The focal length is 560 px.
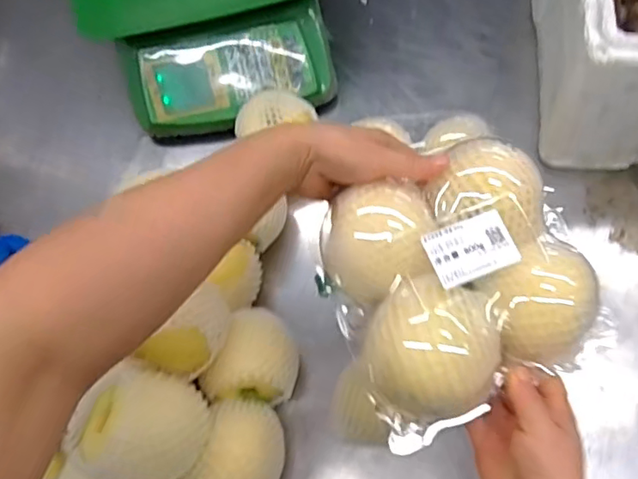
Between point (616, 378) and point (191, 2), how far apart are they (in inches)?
24.42

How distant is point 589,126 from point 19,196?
0.643m

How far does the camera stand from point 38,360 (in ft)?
0.915

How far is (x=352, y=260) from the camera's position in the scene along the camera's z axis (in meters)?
0.401

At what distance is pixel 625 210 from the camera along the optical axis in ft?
1.910

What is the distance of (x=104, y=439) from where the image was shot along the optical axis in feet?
1.426

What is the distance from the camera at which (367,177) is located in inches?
15.98

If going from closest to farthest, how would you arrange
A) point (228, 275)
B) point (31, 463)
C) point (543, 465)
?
1. point (31, 463)
2. point (543, 465)
3. point (228, 275)

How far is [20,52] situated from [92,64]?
0.754 ft

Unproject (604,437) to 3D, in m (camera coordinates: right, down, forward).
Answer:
(0.275, 0.190, 0.503)

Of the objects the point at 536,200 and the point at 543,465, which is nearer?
the point at 543,465

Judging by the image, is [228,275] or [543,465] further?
[228,275]

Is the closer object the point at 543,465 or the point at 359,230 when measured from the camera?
the point at 543,465

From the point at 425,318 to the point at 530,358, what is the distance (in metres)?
0.091

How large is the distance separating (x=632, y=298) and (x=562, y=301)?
23.5 centimetres

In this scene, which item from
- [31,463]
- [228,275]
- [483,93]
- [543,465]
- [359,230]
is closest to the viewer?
[31,463]

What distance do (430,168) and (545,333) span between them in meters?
0.145

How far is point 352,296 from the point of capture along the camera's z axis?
40.7cm

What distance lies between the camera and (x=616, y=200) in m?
0.589

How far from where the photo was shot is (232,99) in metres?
0.668

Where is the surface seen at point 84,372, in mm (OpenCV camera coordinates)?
(-117, 69, 303)

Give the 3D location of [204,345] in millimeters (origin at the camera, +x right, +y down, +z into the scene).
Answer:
(-88, 86, 462)

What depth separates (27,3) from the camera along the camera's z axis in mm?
872
